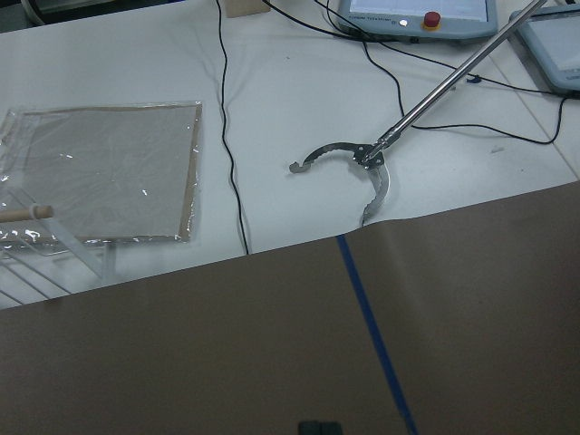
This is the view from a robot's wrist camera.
Input: What's the range from the camera to the spot at pixel (552, 369)? (Unit: m) Round it. Answer in JSON.
Output: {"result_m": 0.42}
Input: Which one's further back, the spot at pixel (374, 26) or the spot at pixel (249, 270)? Answer in JSON.
Output: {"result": "spot at pixel (374, 26)"}
Input: is the spot at pixel (511, 278) further away than 0.6 m from cam
Answer in JSON.
Output: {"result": false}
Input: How far away does the spot at pixel (499, 397) sit from the point where this was shot? (Unit: m) Round it. Answer in JSON.
Output: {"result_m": 0.41}
Input: Estimate the camera's range to the spot at pixel (218, 296). (Unit: m) Round it. Answer in JSON.
Output: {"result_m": 0.47}
Input: What's the depth of the spot at pixel (578, 20) in this frame? (Unit: m) Round it. Answer in JSON.
Output: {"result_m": 0.78}
